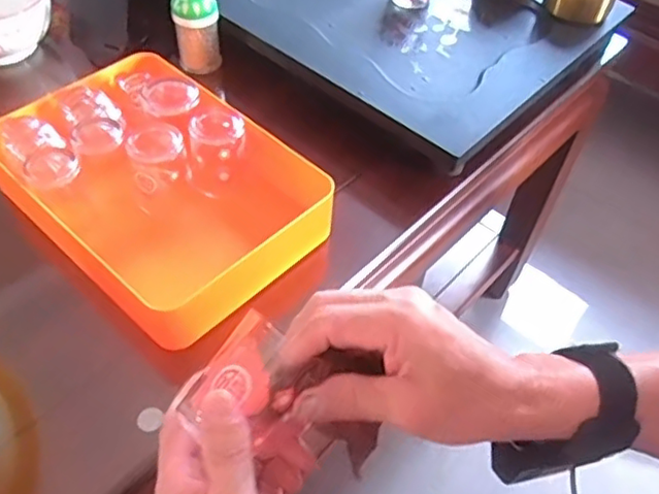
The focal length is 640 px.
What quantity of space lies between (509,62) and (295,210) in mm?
292

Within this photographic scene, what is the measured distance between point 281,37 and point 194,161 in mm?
192

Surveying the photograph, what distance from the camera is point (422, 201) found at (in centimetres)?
68.3

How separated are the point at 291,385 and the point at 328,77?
1.311 feet

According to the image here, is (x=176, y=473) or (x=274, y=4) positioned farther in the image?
(x=274, y=4)

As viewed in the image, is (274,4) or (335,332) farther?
(274,4)

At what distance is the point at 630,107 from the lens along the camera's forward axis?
1.541 meters

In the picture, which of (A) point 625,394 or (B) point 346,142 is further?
(B) point 346,142

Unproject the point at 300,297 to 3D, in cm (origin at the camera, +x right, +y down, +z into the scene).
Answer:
(-2.8, 4.9, 62.0)

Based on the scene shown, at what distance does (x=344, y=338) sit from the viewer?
32.3 centimetres

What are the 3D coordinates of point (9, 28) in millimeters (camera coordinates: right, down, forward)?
(-326, -223, 666)

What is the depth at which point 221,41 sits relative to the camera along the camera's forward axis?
2.405 ft

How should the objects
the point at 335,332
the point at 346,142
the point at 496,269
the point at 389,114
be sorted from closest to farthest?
the point at 335,332
the point at 389,114
the point at 346,142
the point at 496,269

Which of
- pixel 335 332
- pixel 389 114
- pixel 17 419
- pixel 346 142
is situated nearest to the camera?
pixel 335 332

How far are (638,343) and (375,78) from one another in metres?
0.878

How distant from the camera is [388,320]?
31.8 cm

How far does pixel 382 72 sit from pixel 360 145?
3.07 inches

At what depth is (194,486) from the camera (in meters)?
0.321

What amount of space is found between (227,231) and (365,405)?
307 mm

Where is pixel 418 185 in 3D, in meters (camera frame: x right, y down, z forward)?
(0.093, -0.065, 0.672)

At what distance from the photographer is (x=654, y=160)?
5.047 feet

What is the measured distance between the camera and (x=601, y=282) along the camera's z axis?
127.5 centimetres

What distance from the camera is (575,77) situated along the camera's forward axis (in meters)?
0.770
